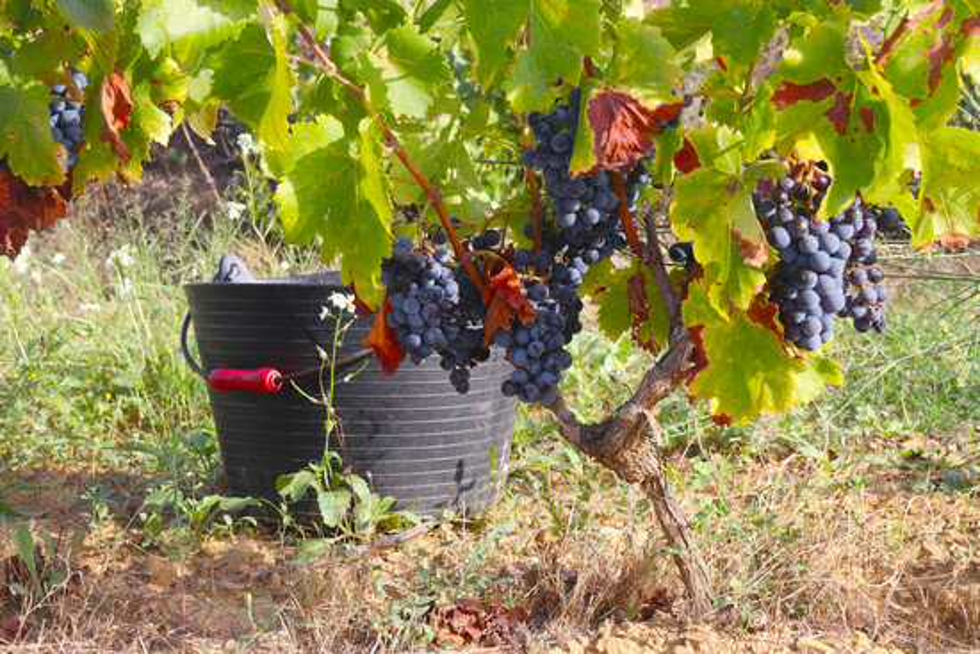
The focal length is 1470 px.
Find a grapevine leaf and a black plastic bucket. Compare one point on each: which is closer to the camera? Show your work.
Grapevine leaf: pixel (841, 118), depth ≈ 100.6 cm
Black plastic bucket: pixel (369, 403), depth ≈ 160.3 cm
Depths: 100.6 < 160.3
Closer to the camera: grapevine leaf
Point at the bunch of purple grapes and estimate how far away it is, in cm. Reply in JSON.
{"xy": [574, 195], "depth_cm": 109.3}
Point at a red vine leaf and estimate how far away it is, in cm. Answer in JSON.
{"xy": [624, 127], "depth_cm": 104.4}
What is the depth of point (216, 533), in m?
1.647
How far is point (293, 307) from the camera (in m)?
1.580
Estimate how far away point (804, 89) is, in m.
1.011
